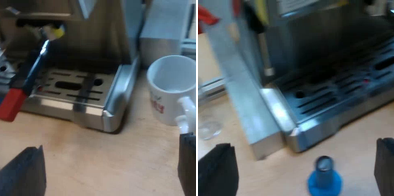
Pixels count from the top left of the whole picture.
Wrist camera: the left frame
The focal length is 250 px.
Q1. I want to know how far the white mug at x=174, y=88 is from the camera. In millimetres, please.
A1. 464

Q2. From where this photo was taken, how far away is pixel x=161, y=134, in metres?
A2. 0.43

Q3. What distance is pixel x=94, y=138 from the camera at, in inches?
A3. 18

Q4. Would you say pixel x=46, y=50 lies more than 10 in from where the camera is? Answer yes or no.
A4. Yes

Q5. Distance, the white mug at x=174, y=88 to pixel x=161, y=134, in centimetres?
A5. 9

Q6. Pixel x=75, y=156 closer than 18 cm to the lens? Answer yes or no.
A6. No

